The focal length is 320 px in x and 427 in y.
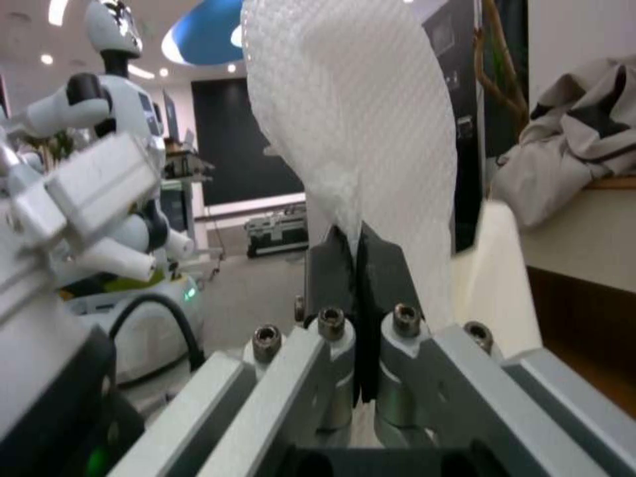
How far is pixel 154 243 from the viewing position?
145.3 cm

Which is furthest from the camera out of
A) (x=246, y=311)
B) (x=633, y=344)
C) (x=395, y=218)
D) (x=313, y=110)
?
(x=246, y=311)

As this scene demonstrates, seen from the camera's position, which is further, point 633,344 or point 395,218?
point 633,344

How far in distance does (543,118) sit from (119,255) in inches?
54.81

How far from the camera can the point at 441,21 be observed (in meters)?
2.347

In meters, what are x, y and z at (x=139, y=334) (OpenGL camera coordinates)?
(-0.687, -0.273, -1.238)

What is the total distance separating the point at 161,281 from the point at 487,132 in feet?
6.745

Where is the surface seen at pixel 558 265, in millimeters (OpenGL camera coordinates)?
(543, -43, -722)

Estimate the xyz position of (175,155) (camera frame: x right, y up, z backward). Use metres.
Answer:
(-1.015, 0.454, -2.290)

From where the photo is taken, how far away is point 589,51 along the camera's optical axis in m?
1.123

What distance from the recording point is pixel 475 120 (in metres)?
2.145

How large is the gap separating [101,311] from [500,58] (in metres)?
2.301

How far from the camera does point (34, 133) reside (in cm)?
117.8

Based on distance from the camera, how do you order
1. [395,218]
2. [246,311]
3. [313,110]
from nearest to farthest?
[313,110]
[395,218]
[246,311]

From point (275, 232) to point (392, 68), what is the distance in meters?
3.106

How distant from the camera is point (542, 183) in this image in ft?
2.349

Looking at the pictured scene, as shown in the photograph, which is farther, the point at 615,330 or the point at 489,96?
the point at 489,96

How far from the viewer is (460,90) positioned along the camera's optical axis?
2.229 metres

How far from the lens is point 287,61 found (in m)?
0.134

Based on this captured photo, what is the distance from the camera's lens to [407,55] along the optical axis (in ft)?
0.521

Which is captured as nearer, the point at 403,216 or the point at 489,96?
the point at 403,216

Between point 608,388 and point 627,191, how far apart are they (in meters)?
0.350

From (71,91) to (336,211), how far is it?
1.404 m
